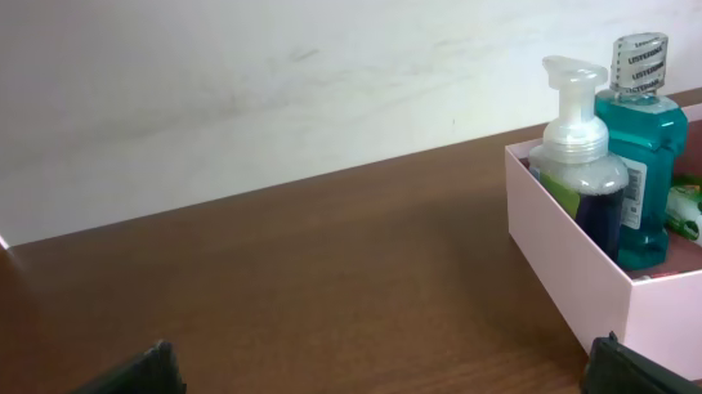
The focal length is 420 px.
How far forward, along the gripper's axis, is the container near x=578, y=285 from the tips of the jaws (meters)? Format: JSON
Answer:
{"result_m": 0.150}
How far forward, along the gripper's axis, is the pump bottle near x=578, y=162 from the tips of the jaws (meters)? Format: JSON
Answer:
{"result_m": 0.202}
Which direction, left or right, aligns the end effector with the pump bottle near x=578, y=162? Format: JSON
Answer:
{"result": "right"}
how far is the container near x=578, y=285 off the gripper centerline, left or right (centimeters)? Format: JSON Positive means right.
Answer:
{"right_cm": 12.4}
